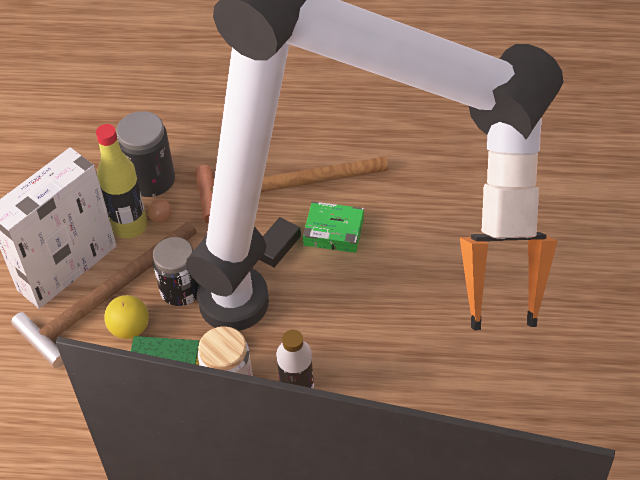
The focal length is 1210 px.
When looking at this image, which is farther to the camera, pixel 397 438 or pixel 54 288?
pixel 54 288

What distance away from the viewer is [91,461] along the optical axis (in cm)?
177.3

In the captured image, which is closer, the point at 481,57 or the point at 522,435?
the point at 522,435

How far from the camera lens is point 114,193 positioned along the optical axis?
6.328 feet

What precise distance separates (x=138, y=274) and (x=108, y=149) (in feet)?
0.714

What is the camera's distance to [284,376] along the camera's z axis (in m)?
1.779

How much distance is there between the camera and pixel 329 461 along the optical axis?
1355mm

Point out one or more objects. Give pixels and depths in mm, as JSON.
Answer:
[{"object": "bottle", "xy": [295, 360], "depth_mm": 1745}, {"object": "hammer", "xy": [87, 303], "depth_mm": 1916}]

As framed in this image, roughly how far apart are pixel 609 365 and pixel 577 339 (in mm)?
64

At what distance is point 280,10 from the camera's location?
4.314 feet

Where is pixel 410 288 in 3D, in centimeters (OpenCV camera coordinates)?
(14.5, 7.8, 194.1)

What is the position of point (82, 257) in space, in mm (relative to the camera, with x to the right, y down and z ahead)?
(-382, 28, 1955)

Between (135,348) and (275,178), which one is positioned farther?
(275,178)

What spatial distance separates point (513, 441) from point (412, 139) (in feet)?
3.258

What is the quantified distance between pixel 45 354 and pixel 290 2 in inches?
31.26

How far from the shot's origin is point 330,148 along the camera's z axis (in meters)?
2.128

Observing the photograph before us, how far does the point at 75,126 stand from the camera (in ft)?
7.157

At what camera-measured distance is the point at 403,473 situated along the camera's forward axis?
1.332 meters
